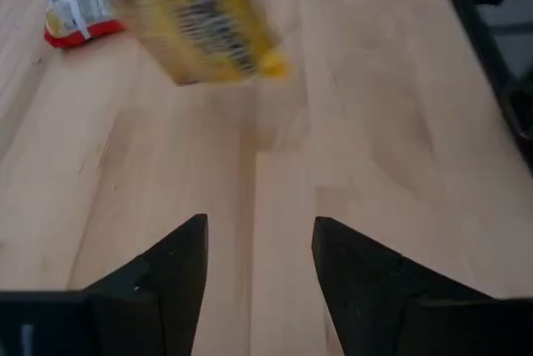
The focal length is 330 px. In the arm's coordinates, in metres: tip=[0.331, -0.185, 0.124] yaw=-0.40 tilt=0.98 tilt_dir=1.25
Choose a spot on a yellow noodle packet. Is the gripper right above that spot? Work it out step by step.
Yellow noodle packet: pixel (200, 28)
Spot straight below the gripper: (276, 324)
Offset right in the picture ≈ -0.035 m
Offset up in the picture ≈ 0.157 m
Picture right, in the arm's axes = (cos(yaw), sin(yaw)) = (cos(-0.40), sin(-0.40)) = (0.921, -0.389)
Picture up, in the arm's axes = (-sin(yaw), cos(yaw)) = (0.389, 0.921)
Move = offset right × picture right + offset up × picture up = -0.035 × (0.921, -0.389) + 0.157 × (0.389, 0.921) = (0.029, 0.158) m
Target = tip + move = (0.331, -0.185) + (0.029, 0.158) = (0.360, -0.027) m
Length of the move = √(0.029² + 0.158²) = 0.161 m
Lined up (within 0.02 m)? 0.161 ≥ 0.02, so no
